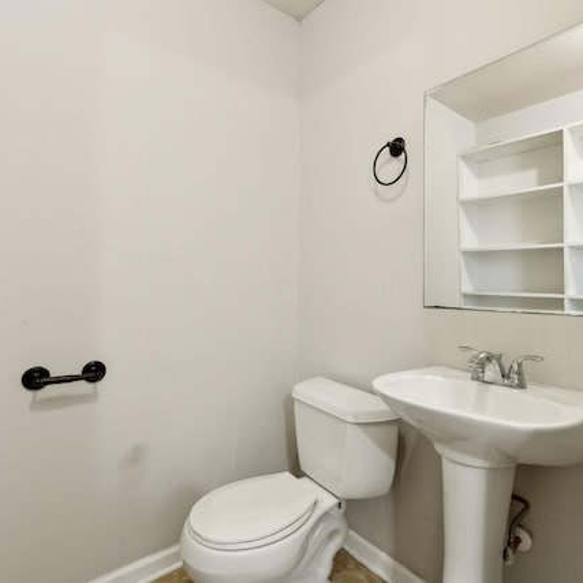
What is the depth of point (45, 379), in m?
1.208
